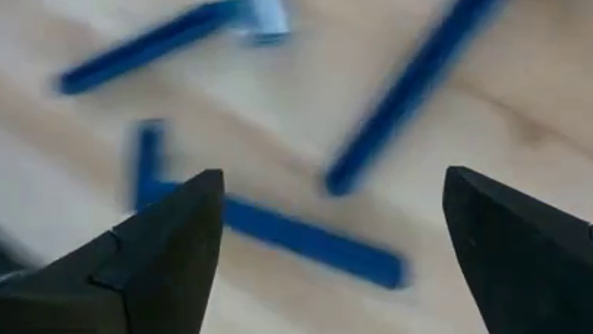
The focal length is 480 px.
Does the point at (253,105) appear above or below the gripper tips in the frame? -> above
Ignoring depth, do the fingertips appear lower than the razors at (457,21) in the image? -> yes
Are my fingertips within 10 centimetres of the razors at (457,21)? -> yes
